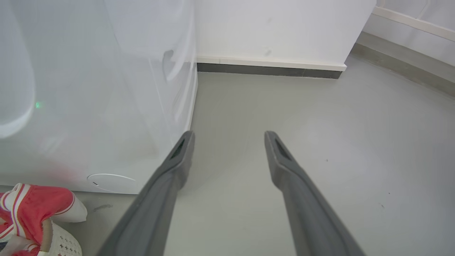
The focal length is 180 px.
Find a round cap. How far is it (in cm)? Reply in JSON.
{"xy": [106, 181], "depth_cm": 35.6}
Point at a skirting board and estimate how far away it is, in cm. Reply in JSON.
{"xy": [270, 65], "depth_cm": 80.3}
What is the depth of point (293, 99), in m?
0.742
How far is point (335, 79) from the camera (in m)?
0.861
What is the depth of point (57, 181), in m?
0.362
